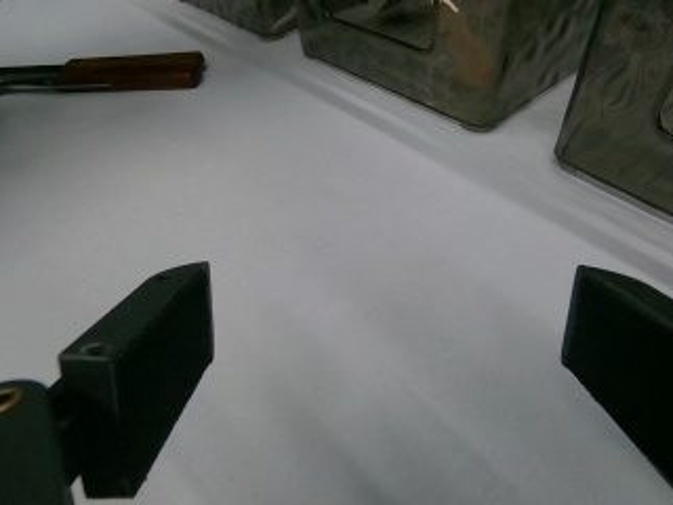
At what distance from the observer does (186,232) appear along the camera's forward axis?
198 mm

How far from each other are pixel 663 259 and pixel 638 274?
1.2 centimetres

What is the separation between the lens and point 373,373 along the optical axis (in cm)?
14.4

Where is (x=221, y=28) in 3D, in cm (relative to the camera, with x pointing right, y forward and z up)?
(-8.8, 34.9, 17.1)

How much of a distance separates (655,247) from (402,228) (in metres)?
0.092

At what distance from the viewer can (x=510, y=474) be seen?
0.391ft

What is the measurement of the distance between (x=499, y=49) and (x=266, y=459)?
184 millimetres

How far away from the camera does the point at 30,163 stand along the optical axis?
0.251 m

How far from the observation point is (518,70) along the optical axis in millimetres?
212

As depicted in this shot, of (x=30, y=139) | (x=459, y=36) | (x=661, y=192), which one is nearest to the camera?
(x=661, y=192)

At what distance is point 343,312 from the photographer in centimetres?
16.0

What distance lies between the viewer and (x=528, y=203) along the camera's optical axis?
18.7cm

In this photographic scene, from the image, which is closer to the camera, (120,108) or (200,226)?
(200,226)

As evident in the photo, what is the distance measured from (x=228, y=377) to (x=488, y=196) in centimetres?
12.5

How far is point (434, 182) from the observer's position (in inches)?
7.96

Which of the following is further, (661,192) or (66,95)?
(66,95)

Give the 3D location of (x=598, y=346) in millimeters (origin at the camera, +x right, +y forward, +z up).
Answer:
(51, 88, -18)

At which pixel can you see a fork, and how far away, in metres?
(55, 74), 0.308 metres
